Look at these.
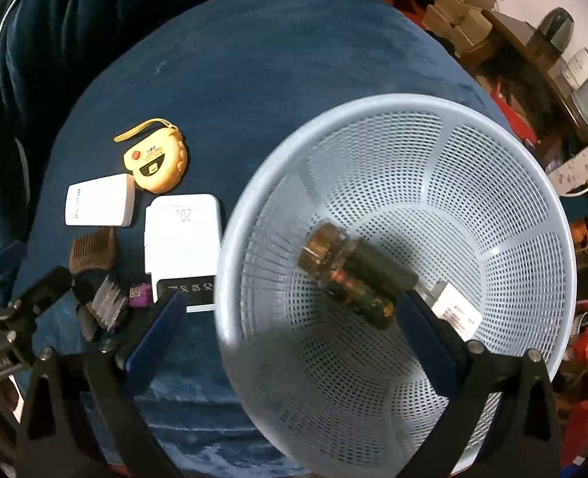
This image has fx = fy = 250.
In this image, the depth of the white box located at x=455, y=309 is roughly 15 cm.
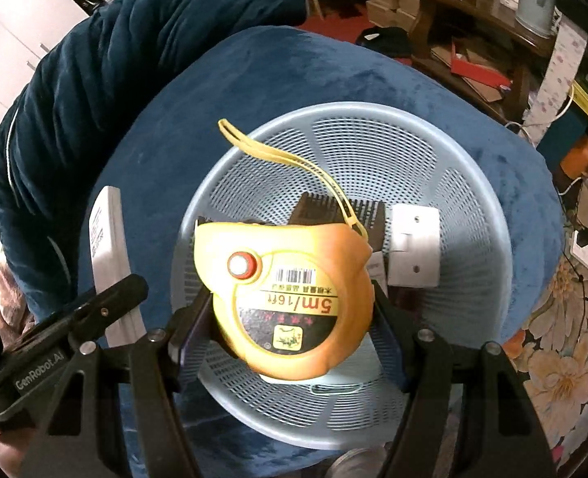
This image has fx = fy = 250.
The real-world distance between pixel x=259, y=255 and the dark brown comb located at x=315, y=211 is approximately 16 cm.
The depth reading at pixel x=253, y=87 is 34 cm.
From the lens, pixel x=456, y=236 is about 16 cm away.
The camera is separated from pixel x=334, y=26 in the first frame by 25 cm.
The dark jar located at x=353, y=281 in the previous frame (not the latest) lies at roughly 15 cm from the camera.
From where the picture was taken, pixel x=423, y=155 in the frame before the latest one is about 18 cm away.
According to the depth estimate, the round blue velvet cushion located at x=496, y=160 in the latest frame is 19 cm from the camera.
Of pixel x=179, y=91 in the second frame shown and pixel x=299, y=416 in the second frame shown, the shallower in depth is pixel x=299, y=416 in the second frame shown.
